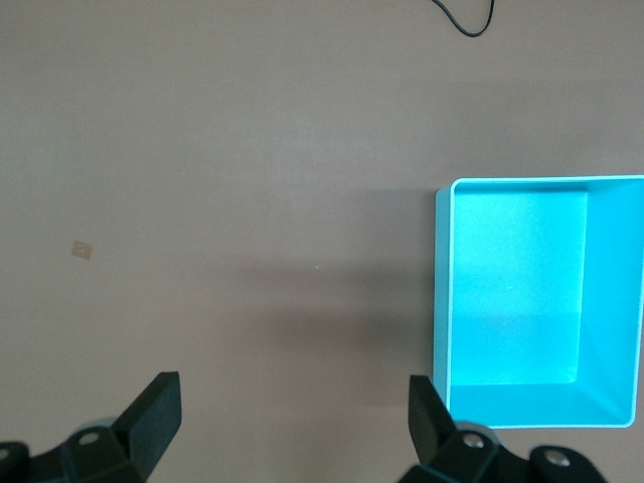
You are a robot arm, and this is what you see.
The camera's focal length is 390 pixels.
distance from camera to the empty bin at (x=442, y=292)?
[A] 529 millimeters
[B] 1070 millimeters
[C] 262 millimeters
[A] 529 millimeters
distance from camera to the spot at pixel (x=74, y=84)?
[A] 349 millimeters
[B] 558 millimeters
[B] 558 millimeters
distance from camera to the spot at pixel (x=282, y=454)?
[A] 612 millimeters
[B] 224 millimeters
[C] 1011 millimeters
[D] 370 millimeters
[A] 612 millimeters
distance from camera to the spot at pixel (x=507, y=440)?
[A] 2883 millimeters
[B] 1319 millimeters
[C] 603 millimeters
[C] 603 millimeters
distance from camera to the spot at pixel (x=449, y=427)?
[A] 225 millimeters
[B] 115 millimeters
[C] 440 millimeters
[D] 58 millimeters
[B] 115 millimeters
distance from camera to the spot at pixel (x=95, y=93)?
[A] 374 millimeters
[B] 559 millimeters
[B] 559 millimeters
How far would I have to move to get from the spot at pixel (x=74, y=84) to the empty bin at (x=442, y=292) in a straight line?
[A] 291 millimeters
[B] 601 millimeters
[B] 601 millimeters
